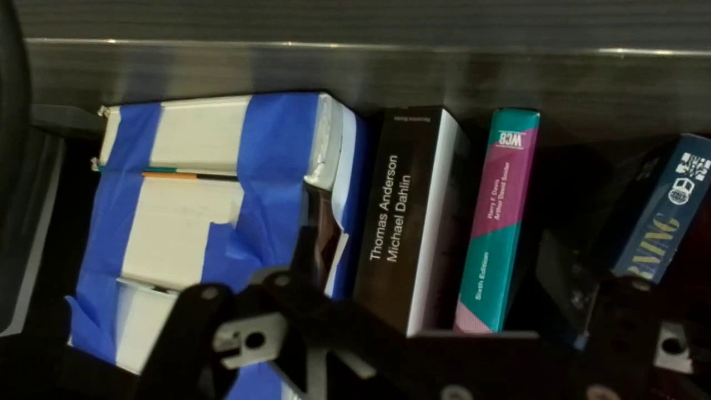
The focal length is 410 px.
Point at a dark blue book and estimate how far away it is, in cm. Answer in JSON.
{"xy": [666, 211], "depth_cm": 21.0}
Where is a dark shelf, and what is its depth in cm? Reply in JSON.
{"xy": [355, 69], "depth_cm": 19.5}
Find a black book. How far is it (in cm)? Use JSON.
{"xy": [400, 217], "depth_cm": 22.7}
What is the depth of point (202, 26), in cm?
18.9
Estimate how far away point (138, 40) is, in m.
0.20
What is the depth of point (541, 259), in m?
0.16
